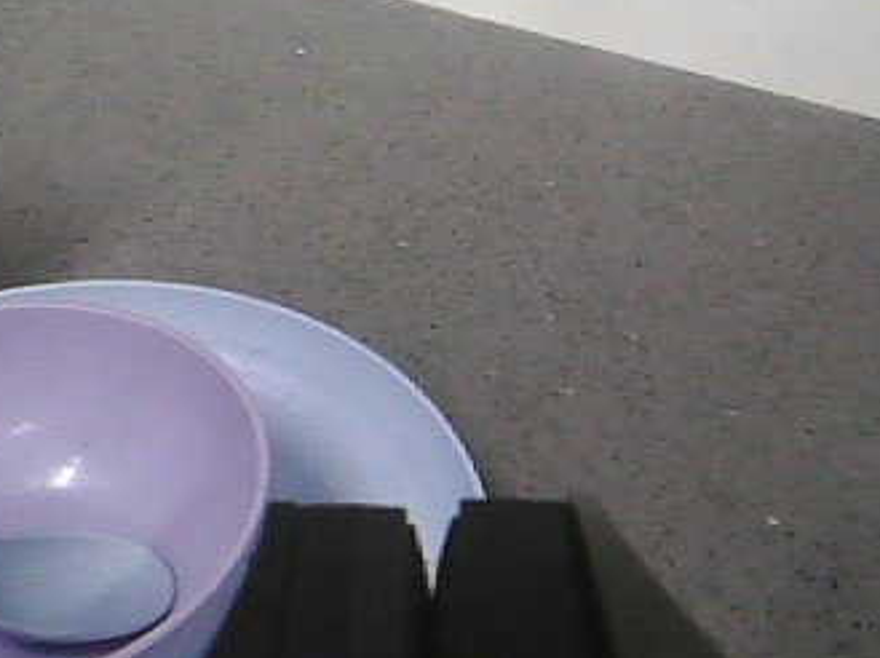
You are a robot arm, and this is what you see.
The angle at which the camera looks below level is 38 deg.
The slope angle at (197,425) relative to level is 70 deg.
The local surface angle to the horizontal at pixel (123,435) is 63 deg.
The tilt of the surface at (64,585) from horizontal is 7 deg.
